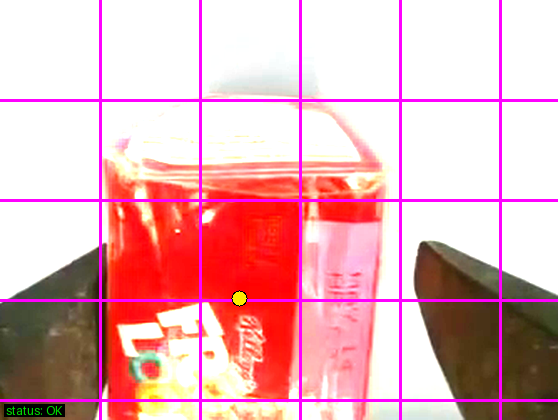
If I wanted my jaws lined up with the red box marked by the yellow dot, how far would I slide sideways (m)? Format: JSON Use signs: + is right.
{"right_m": -0.009}
